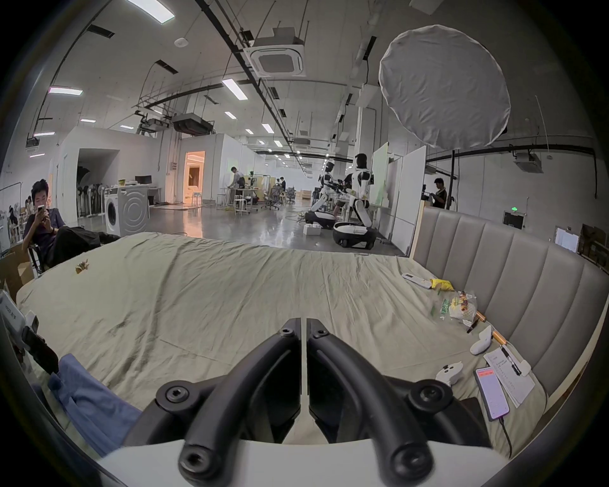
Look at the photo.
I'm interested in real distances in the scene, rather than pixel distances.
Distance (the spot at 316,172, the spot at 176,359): 7.23 m.
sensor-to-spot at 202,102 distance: 4.73 m.
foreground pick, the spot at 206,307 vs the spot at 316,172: The spot at 206,307.
